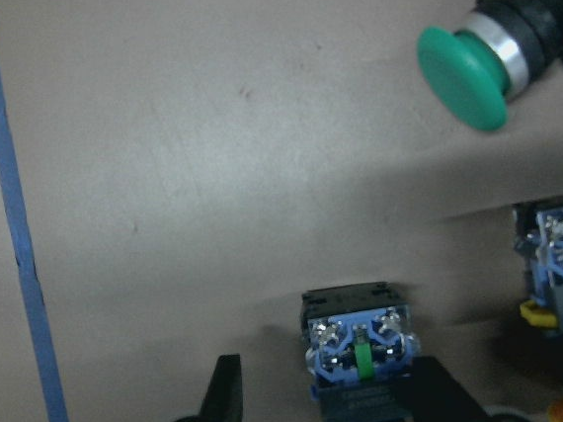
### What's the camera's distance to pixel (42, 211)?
Approx. 199 mm

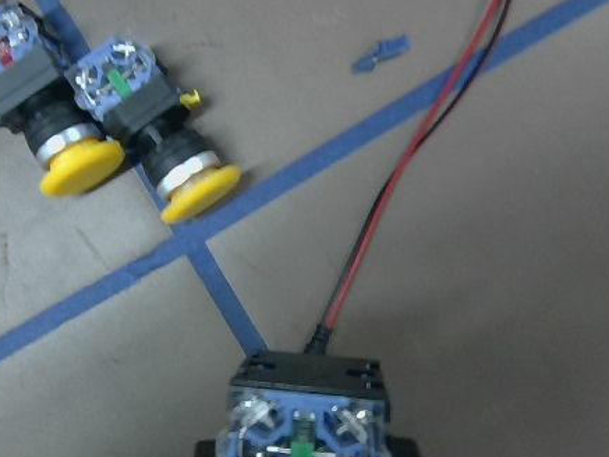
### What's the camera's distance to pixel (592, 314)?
Approx. 295 mm

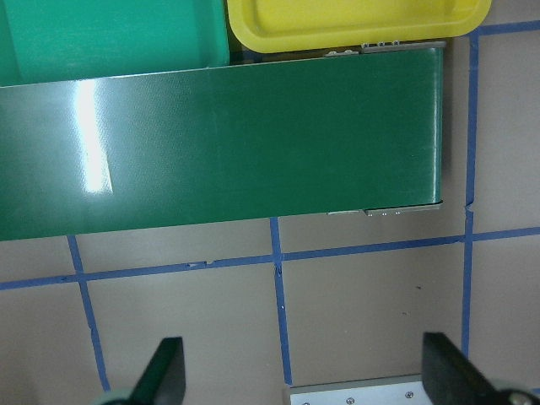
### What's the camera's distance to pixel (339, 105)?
Approx. 374 mm

